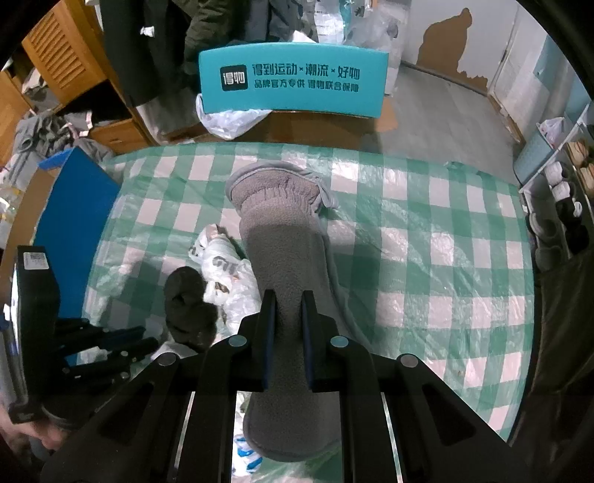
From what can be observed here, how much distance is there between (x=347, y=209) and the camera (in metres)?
0.239

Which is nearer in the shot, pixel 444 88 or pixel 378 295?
pixel 378 295

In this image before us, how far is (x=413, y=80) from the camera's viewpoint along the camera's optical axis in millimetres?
905

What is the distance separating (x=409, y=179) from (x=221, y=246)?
218 mm

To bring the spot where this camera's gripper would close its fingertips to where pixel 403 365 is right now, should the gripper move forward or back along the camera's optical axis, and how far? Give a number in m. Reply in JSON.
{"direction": "back", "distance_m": 0.065}

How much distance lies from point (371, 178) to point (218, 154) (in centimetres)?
19.0

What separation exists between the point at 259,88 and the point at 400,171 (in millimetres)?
288

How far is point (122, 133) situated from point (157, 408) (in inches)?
39.83

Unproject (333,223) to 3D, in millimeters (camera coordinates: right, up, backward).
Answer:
(48, 18, -238)

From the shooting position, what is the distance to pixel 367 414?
0.045m

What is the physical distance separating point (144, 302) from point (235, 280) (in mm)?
129

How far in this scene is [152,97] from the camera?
419 millimetres

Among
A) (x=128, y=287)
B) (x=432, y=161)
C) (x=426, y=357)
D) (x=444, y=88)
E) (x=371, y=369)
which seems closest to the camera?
(x=371, y=369)

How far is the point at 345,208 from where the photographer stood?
9.44 inches

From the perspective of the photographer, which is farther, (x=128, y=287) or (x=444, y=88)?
(x=444, y=88)

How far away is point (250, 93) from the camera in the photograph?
35.5 cm

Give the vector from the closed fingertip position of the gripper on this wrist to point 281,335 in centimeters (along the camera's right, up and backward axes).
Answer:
(-0.4, -1.4, 1.5)

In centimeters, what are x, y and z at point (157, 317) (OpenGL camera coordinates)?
(-14.5, -8.6, -21.5)

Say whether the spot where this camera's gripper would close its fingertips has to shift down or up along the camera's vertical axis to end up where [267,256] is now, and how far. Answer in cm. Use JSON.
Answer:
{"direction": "up", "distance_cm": 2.6}

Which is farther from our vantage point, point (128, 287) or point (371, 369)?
point (128, 287)

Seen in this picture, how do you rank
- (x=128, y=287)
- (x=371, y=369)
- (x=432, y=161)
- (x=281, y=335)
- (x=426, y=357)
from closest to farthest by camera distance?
(x=371, y=369)
(x=281, y=335)
(x=426, y=357)
(x=128, y=287)
(x=432, y=161)

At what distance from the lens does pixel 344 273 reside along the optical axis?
0.734 ft

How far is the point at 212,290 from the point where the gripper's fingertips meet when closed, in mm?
92

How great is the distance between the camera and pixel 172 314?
18.1 cm

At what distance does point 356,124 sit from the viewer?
409 mm

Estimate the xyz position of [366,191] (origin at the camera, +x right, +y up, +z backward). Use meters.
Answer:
(0.087, 0.055, -0.239)

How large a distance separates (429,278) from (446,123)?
0.993 m
